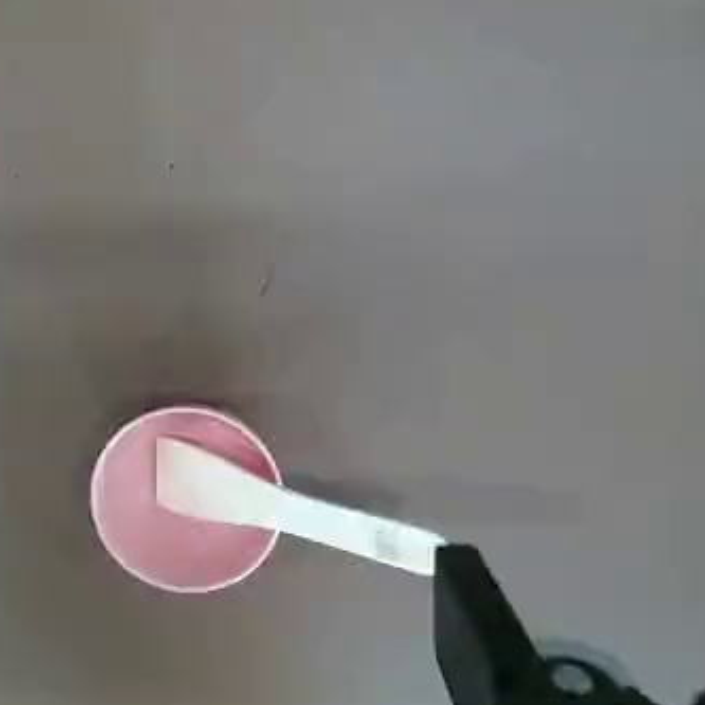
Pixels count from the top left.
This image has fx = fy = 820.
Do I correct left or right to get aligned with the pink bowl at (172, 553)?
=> Left!
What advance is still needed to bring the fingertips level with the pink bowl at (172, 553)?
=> Something like 35.6 centimetres.
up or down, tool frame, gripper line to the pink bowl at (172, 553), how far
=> Shift 17.4 centimetres down to line up.
